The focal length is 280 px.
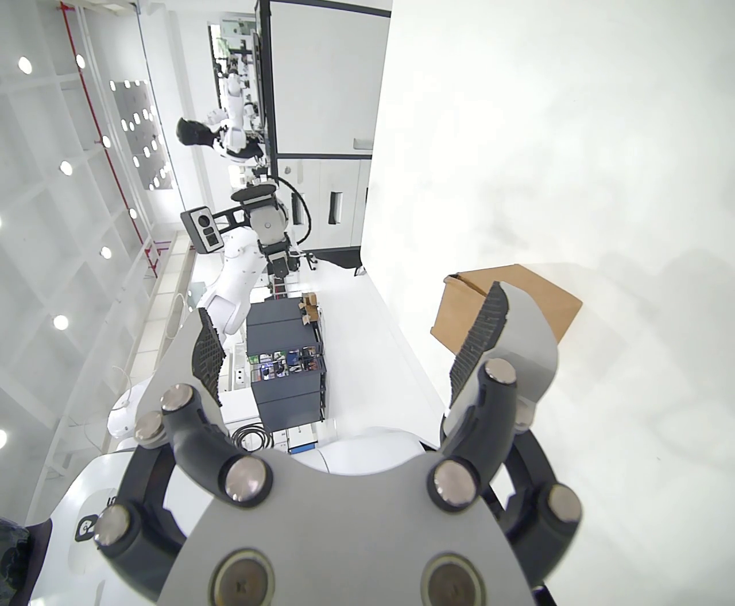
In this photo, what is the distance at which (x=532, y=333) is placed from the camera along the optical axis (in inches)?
3.23

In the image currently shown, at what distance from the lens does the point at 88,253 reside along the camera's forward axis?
13.464ft

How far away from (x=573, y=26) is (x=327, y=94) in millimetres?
677

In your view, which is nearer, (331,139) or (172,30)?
(331,139)

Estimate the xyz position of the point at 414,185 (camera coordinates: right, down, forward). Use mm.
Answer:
(104, -191, 481)

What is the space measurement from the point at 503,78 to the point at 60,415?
535.9cm

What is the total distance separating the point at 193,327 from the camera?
0.331ft

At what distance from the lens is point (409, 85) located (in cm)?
44.7

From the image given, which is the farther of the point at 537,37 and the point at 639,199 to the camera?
the point at 537,37

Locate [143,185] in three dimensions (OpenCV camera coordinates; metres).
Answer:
(-4.137, -2.131, 5.237)

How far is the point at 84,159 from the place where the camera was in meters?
4.111

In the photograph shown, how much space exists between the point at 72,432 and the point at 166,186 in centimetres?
445.0

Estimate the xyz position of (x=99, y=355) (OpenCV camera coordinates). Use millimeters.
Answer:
(-3892, 943, 4044)

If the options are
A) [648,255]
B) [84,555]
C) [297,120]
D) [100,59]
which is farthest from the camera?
[100,59]

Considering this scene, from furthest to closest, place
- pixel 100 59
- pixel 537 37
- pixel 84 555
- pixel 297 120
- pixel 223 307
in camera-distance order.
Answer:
pixel 100 59 → pixel 297 120 → pixel 223 307 → pixel 84 555 → pixel 537 37

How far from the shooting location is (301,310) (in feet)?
11.237

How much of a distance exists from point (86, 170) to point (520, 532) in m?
6.332

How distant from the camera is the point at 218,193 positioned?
5.341 meters

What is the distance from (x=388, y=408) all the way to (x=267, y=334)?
68.79 inches

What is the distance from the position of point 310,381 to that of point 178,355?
3451 millimetres

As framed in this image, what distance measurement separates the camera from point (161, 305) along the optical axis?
17.148ft

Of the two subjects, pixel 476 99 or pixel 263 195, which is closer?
pixel 476 99

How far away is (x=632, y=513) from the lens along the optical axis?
20.0 centimetres
